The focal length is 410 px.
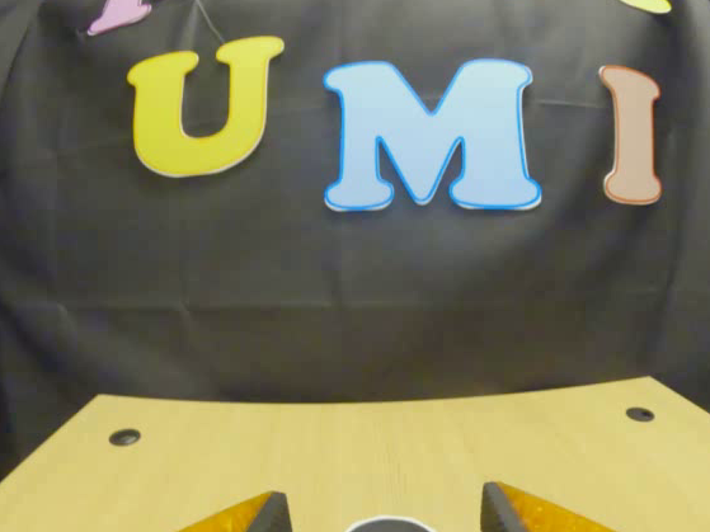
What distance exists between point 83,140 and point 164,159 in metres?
0.212

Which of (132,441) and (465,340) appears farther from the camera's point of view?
(465,340)

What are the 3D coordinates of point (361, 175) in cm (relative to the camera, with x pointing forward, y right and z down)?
(63.2, 0.9, -16.3)

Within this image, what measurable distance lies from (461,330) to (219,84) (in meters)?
0.640

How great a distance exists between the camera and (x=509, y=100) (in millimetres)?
592

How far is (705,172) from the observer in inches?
20.92

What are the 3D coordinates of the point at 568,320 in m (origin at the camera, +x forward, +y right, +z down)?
(0.665, 0.389, 0.105)

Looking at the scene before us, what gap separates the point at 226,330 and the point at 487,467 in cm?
49.9

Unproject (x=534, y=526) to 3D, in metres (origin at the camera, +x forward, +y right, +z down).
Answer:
(0.083, 0.050, 0.081)

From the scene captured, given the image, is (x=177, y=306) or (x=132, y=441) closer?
(x=132, y=441)

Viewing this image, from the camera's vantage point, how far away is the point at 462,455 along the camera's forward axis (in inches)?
18.88

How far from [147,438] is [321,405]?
0.978 ft

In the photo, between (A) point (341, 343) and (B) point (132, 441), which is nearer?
(B) point (132, 441)

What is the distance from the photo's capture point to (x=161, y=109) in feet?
1.985

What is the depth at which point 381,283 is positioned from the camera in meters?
0.672

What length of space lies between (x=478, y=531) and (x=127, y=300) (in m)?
0.716

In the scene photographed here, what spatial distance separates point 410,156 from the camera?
0.624 metres

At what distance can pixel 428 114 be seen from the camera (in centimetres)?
60.5

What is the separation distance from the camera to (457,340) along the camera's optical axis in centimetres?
67.8

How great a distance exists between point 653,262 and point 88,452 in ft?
3.402

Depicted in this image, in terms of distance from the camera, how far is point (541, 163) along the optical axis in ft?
2.029
